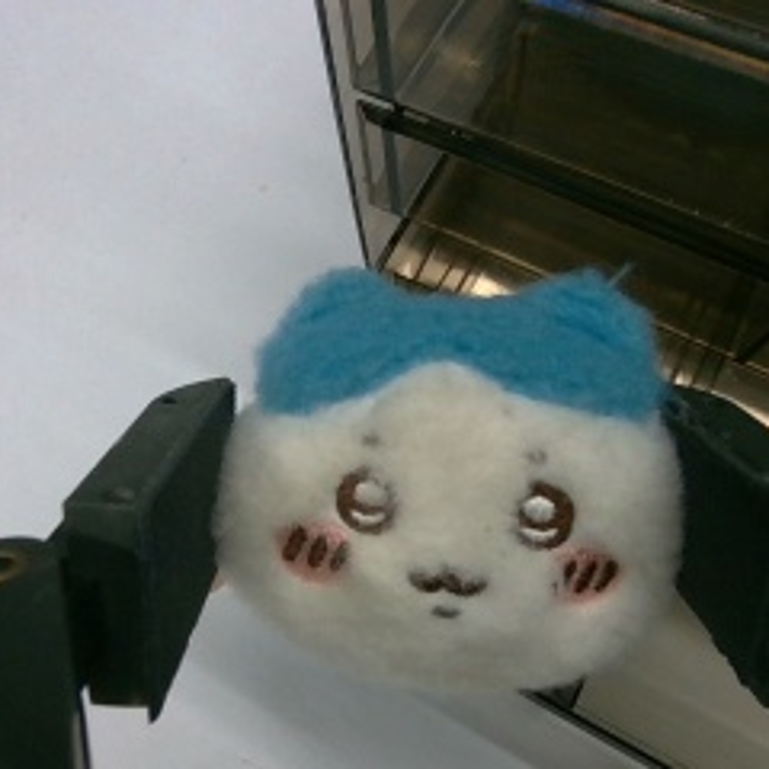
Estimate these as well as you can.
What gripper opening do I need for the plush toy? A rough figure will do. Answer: 5 cm
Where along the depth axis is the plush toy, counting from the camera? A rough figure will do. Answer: That's 7 cm.
